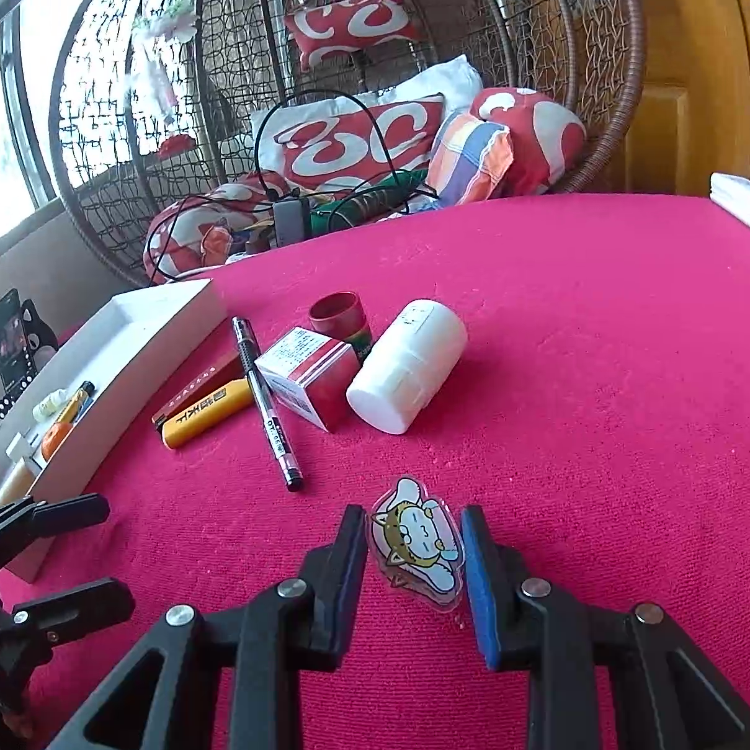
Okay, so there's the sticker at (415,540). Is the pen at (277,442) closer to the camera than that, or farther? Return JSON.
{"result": "farther"}

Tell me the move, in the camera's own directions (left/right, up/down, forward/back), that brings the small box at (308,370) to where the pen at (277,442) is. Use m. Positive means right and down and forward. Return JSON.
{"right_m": -0.016, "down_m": 0.034, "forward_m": 0.002}

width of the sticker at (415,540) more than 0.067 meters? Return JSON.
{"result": false}

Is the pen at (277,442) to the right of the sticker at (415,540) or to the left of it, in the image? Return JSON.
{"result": "left"}

